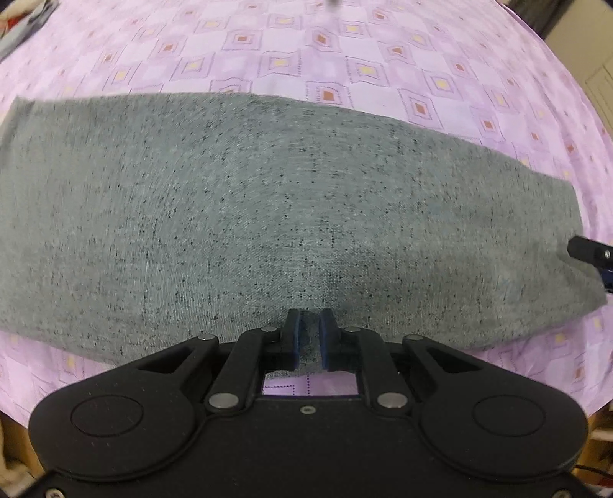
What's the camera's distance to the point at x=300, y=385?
Approximately 14.5cm.
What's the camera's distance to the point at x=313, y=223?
Approximately 16.1cm.
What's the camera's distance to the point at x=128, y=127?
Approximately 16.0cm.
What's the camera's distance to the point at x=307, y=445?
Approximately 4.7cm.
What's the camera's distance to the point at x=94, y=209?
Approximately 14.8cm.
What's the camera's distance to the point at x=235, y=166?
Approximately 16.3cm.
